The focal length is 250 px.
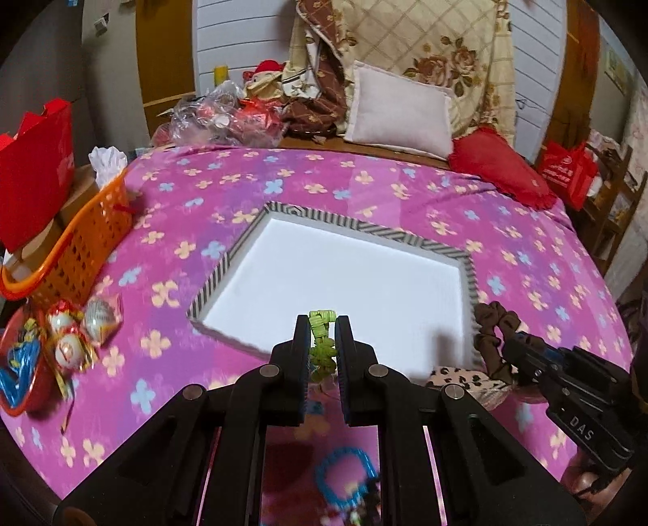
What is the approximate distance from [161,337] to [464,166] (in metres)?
0.90

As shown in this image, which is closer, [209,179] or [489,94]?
[209,179]

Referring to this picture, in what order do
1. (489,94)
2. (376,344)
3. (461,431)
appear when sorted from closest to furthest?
(461,431) < (376,344) < (489,94)

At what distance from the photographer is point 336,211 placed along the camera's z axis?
0.44 metres

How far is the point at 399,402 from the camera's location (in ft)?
0.20

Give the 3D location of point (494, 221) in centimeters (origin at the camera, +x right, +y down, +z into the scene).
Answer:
(40.6, -10.2, 47.4)

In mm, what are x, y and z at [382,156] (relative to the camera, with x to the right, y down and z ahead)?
(198, -350, 736)

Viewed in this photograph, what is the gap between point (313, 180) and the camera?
51.2cm

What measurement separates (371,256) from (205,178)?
1.368ft

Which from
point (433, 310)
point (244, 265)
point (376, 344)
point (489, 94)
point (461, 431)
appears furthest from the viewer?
point (489, 94)

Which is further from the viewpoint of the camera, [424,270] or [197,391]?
[424,270]

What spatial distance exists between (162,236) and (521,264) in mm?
686

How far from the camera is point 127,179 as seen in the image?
0.47 meters

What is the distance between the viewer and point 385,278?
13.23 inches

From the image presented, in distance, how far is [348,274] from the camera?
1.105 ft

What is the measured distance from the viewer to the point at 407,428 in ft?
0.17

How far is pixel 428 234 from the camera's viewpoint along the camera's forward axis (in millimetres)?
415

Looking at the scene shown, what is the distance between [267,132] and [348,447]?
0.80 meters

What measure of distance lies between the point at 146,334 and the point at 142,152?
1305 millimetres

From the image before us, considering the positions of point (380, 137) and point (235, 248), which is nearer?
point (235, 248)

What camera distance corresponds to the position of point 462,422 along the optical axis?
0.164 ft

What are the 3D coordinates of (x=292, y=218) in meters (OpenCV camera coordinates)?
(-0.045, -0.074, 0.393)

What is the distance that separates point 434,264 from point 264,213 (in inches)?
10.81
